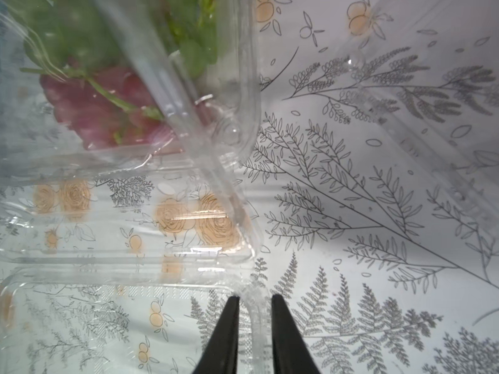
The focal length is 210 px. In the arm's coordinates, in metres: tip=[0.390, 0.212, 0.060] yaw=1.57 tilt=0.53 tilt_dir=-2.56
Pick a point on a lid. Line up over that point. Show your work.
Lid: at (97, 320)
Going straight down, the gripper lands at: (275, 266)
Error right in the image ≈ -0.167 m
Error up in the image ≈ -0.068 m
Image right, in the arm's axes = (cos(yaw), sin(yaw)) = (cos(1.57), sin(1.57)) = (0.001, 1.000)
Image up, in the arm's axes = (-sin(yaw), cos(yaw)) = (-1.000, 0.001)
Move = error right * image right + error up * image up = -0.167 * (0.001, 1.000) + (-0.068) * (-1.000, 0.001) = (0.068, -0.167) m
Target = tip + move = (0.390, 0.212) + (0.068, -0.167) = (0.458, 0.045) m
Distance to move = sqrt(0.068^2 + (-0.167)^2) = 0.180 m
Already lined up (within 0.02 m)? 0.180 >= 0.02, so no
